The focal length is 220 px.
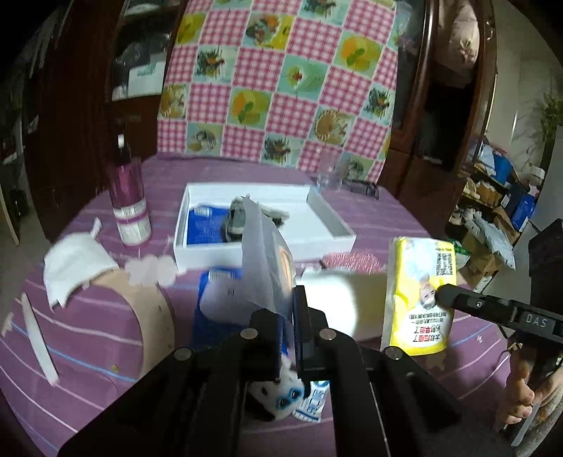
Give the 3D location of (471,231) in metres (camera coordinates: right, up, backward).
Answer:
(1.102, 0.024, -0.934)

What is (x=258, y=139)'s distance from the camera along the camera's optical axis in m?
0.60

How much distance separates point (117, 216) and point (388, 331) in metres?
0.35

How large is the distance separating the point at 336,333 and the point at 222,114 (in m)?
0.64

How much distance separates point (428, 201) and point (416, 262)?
2.678 feet

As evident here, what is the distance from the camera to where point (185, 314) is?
0.697 ft

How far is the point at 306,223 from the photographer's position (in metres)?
0.41

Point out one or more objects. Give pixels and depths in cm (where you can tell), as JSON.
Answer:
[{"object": "white box", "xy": [217, 253], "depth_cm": 26.2}, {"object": "fluffy toy", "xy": [278, 401], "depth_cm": 13.3}, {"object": "purple table", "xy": [88, 338]}]

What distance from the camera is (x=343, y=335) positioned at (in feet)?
0.26

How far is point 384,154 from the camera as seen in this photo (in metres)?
0.64

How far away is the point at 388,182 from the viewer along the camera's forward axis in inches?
28.66

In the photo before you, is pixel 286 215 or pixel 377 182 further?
pixel 377 182

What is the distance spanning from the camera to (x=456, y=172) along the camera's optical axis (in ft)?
1.64

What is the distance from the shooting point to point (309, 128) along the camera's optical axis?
576mm

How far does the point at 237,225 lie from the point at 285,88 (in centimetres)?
44.4

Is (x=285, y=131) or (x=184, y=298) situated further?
(x=285, y=131)

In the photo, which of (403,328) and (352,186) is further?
(352,186)

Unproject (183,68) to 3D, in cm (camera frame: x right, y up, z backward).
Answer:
(-29.6, 48.1, -42.5)
